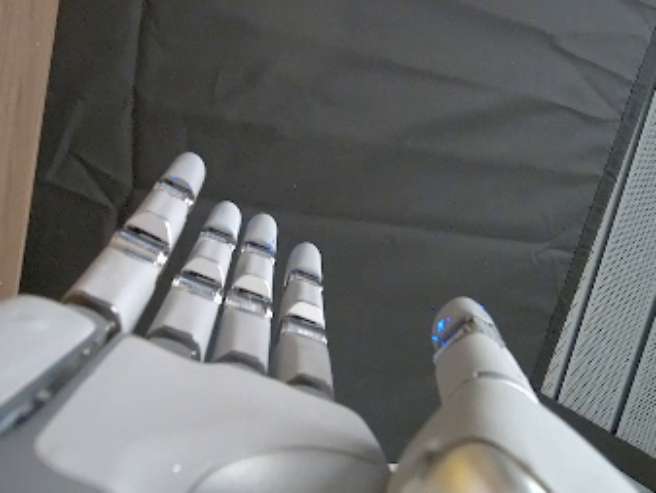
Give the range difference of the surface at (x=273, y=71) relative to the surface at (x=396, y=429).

Estimated -19.7 cm.

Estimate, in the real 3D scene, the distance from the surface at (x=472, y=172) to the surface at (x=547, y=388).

Around 111.2 cm, point to point.

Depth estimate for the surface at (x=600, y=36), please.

Around 71.6 cm.

